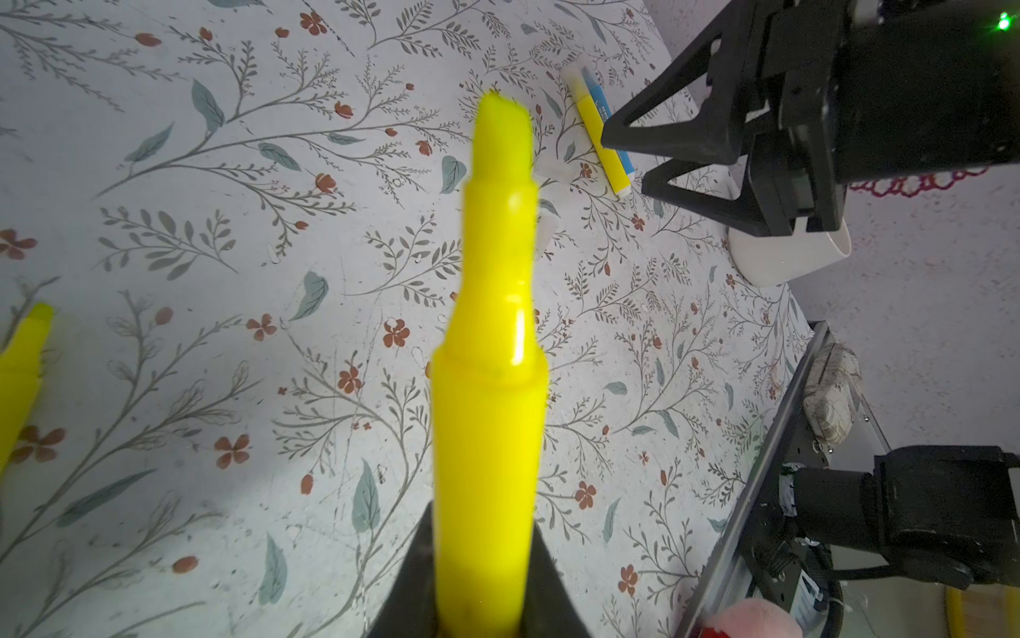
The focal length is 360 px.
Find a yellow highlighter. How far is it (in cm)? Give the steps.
Pixel: (490, 368)
Edges: (432, 365), (547, 365)
Apparent span = 547 - 432 = 115 px
Physical span ~ 1.6 cm
Depth = focal length * physical span / apparent span = 360 * 1.6 / 115 = 5.0 cm
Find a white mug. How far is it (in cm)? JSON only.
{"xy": [770, 260], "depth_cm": 41.2}
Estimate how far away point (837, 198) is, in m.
0.157
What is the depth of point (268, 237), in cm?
18.6
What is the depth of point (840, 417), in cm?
41.6
